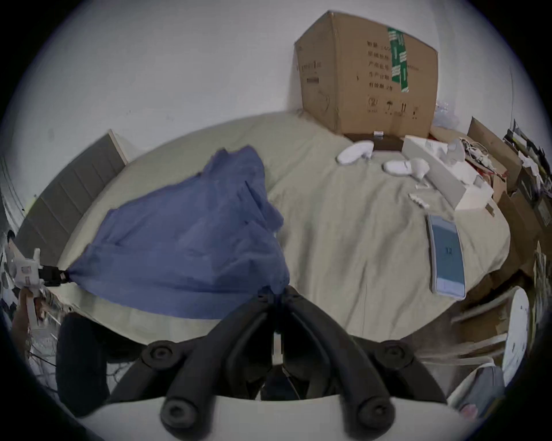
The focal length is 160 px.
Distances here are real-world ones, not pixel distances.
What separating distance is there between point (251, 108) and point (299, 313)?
117.2cm

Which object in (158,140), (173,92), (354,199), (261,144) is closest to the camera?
(354,199)

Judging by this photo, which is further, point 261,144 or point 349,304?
point 261,144

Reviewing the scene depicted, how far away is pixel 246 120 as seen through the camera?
0.85 m

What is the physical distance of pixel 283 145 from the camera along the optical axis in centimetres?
48.6

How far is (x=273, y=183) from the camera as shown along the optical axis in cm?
34.9

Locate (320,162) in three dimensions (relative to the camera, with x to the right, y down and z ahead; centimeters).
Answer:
(11.4, -14.8, 38.9)

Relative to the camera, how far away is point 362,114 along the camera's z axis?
1.548ft

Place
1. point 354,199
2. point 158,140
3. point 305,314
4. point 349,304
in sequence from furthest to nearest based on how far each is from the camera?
point 158,140
point 354,199
point 349,304
point 305,314

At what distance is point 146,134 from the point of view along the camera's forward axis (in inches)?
34.67

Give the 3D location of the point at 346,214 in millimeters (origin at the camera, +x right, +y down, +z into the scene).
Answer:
(120, -10, 262)

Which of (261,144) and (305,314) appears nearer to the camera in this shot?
(305,314)

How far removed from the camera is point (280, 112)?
89.7 centimetres

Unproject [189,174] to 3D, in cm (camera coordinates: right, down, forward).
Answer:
(-26.7, -14.3, 44.6)

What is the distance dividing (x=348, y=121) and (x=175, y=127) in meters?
1.12

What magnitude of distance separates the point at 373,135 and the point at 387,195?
0.41m

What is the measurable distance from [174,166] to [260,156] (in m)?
0.35

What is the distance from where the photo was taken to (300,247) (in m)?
0.23

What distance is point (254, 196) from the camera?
29.0cm

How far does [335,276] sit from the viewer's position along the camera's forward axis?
0.19m

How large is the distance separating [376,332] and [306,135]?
1.962 feet

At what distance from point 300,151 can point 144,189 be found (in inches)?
21.73

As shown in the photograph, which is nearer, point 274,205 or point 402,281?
point 402,281
